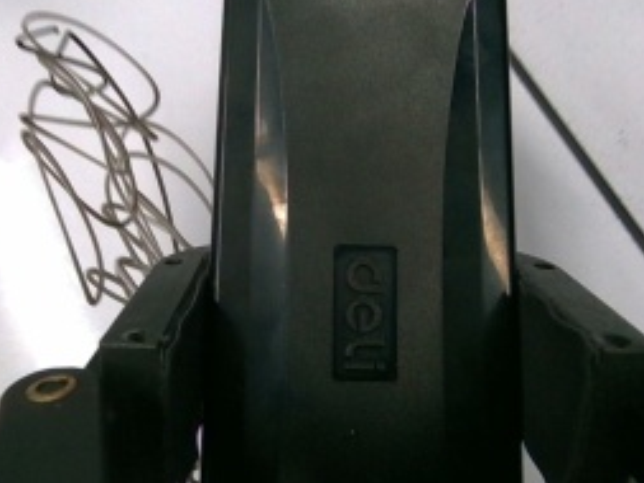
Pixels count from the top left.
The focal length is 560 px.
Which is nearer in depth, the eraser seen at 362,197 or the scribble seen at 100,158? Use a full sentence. The eraser seen at 362,197 and the scribble seen at 100,158 differ in depth, and the closer of them is the eraser.
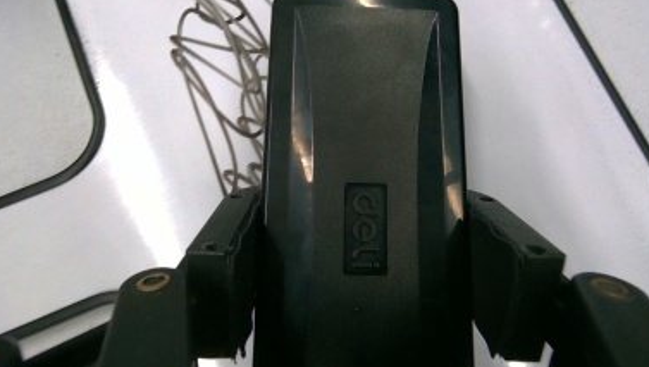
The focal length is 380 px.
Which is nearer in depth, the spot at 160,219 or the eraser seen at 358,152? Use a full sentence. The spot at 160,219 and the eraser seen at 358,152 differ in depth, and the closer of them is the eraser seen at 358,152.
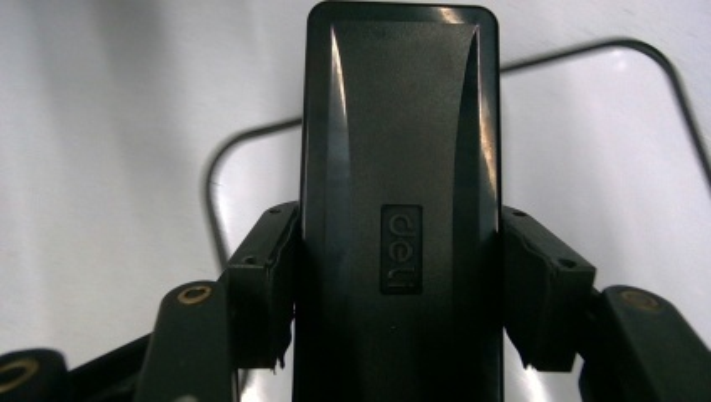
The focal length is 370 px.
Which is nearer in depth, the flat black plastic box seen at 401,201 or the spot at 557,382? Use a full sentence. The flat black plastic box seen at 401,201 and the spot at 557,382 differ in depth, and the closer of them is the flat black plastic box seen at 401,201.
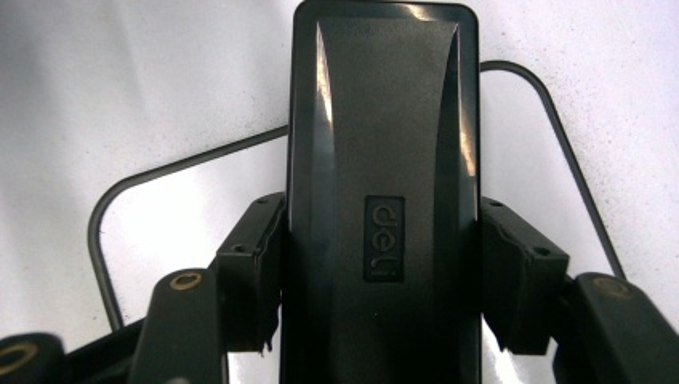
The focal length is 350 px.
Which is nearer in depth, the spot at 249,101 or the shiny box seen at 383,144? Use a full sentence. The spot at 249,101 and the shiny box seen at 383,144 differ in depth, and the closer of them is the shiny box seen at 383,144.
